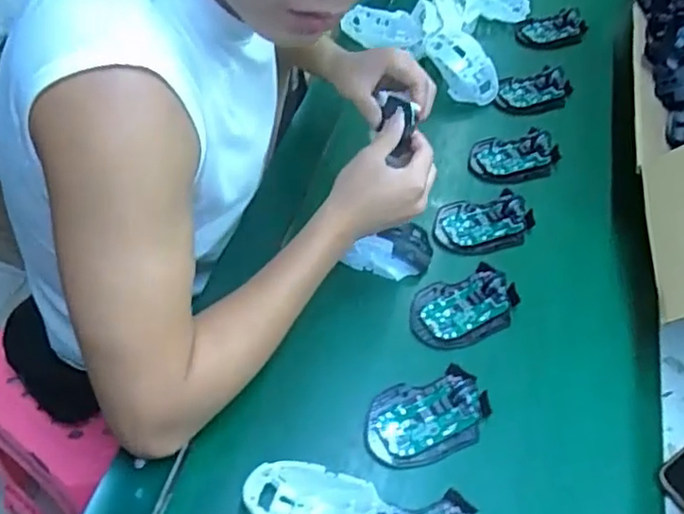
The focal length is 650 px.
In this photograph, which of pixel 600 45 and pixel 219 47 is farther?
pixel 600 45

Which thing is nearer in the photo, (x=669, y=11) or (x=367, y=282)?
(x=367, y=282)

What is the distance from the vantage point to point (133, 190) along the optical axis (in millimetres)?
445

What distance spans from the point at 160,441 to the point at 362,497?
16.3 cm

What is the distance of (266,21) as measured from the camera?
0.430 metres

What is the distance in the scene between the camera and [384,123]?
0.632 metres

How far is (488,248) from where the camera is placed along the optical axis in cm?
71.1

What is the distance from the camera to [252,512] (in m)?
0.493

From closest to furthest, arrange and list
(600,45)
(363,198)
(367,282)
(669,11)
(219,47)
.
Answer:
(219,47) → (363,198) → (367,282) → (669,11) → (600,45)

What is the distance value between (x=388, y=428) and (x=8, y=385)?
0.563m

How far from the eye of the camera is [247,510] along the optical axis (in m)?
0.498

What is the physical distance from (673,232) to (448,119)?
1.190 ft

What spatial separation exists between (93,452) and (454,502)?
0.508 meters

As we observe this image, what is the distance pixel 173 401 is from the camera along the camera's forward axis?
1.611ft

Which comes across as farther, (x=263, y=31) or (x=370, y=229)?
(x=370, y=229)

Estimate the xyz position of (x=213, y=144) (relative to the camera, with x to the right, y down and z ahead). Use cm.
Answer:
(-10.1, -8.9, 50.9)

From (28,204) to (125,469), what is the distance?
22.9 centimetres

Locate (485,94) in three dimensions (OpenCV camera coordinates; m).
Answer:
(0.189, -0.214, 0.857)

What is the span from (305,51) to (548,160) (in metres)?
0.326

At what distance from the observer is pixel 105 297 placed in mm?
462

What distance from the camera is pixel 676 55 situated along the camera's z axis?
77.0 cm

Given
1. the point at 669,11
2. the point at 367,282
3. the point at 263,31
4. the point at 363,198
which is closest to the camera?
the point at 263,31

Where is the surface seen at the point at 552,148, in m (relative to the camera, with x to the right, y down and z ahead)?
(0.263, -0.135, 0.810)
